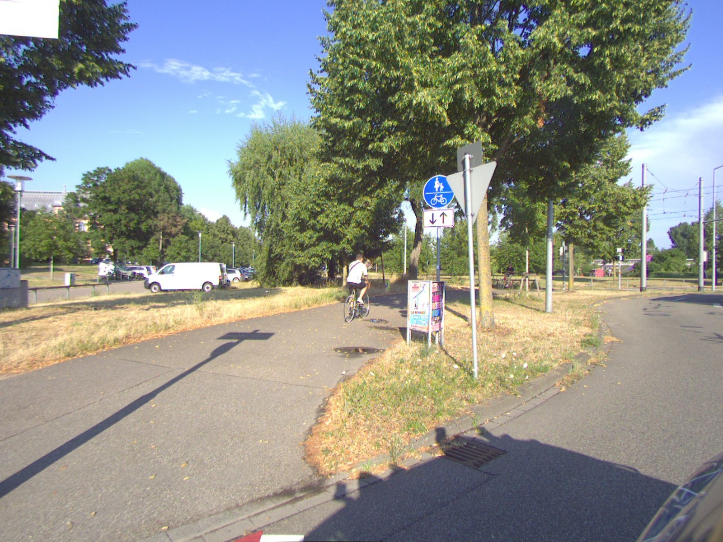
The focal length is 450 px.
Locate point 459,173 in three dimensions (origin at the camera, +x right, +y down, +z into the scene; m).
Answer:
(1.33, -1.29, 6.23)

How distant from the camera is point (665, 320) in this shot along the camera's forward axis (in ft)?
45.4

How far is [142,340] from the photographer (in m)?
8.30

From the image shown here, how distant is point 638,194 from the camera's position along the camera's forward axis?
26591 mm

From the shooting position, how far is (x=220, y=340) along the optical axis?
840 centimetres

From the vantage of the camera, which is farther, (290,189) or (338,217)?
(290,189)

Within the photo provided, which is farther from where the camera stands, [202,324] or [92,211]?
[92,211]

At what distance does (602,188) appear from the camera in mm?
24667

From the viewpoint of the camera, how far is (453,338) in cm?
924

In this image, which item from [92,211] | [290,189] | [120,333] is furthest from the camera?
[92,211]

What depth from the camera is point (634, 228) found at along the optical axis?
1829 inches

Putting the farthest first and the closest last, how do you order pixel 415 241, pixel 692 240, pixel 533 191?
pixel 692 240 → pixel 415 241 → pixel 533 191

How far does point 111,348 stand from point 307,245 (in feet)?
68.8

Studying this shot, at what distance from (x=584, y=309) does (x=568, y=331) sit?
5927 millimetres

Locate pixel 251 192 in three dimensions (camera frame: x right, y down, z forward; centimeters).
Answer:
(-635, -433, 2530)

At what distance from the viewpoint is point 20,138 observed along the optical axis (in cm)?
766

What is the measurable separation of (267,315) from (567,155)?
29.6ft

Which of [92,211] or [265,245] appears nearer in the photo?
[265,245]

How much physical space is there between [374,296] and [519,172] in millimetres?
8562

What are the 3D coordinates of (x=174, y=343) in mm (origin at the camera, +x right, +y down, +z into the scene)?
(-3433, 1264, 8009)

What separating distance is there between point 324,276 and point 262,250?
11.7 metres

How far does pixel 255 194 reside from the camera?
27.0 metres

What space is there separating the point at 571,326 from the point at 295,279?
68.3 ft
